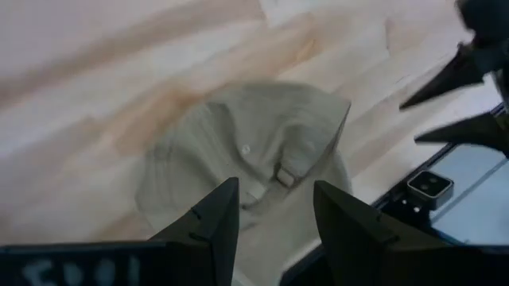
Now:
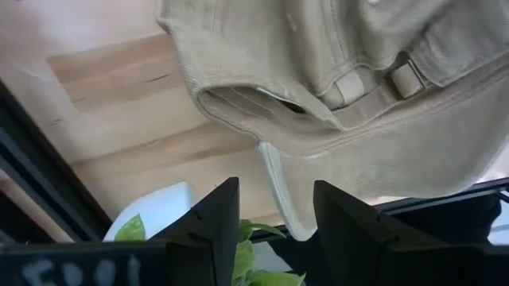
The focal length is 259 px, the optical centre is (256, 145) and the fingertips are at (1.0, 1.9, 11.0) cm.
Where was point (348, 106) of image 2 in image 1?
[261, 201]
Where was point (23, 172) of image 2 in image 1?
out of view
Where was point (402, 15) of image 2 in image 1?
[265, 152]
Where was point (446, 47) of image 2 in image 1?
[295, 157]
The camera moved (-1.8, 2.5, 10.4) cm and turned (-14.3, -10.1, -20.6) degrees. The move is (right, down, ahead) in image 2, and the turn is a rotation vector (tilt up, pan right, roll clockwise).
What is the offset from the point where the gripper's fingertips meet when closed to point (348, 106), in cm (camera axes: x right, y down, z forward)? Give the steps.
Same point in image 1: (261, 201)
Lens distortion: small
Corrected for the turn = (261, 201) rotated by (14.3, 10.1, 20.6) degrees = (297, 143)
Parallax in x = 297 − 348 = -51 px
Pixels from centre = 297 − 256 = 41 px
Depth = (focal length × move right − pixels from centre × move ahead) / parallax = (259 × (-1.8) − 41 × 10.4) / (-51) = (-466.2 − 426.4) / (-51) = -892.6 / (-51) = 17.5 cm
Right of the camera = (x − centre x) × depth / focal length = (348 − 256) × 17.5 / 259 = 6.2 cm
Down from the camera = (y − centre y) × depth / focal length = (106 − 145) × 17.5 / 259 = -2.6 cm
From the fingertips = (right, down, depth) − fingertips = (6.2, -2.6, 17.5) − (1.0, 1.9, 11.0) = (5.2, -4.5, 6.5) cm
If I closed now, would that point be between the fingertips? no
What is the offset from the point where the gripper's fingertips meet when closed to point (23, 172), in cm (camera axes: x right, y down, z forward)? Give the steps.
Same point in image 1: out of view, so can't triangulate
Estimated depth ≈ 16.4 cm
Right of the camera ≈ -15.0 cm
Down from the camera ≈ 1.8 cm
From the fingertips = (right, down, depth) − fingertips = (-15.0, 1.8, 16.4) − (1.0, 1.9, 11.0) = (-16.0, -0.1, 5.4) cm
If I closed now, would that point be between the fingertips? no
